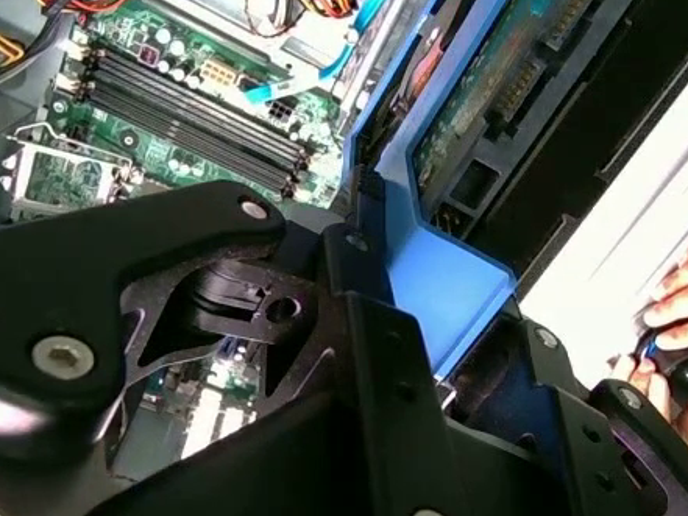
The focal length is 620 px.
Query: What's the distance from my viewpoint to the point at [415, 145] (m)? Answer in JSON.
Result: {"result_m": 0.16}
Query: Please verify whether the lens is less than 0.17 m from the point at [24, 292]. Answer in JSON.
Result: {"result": true}
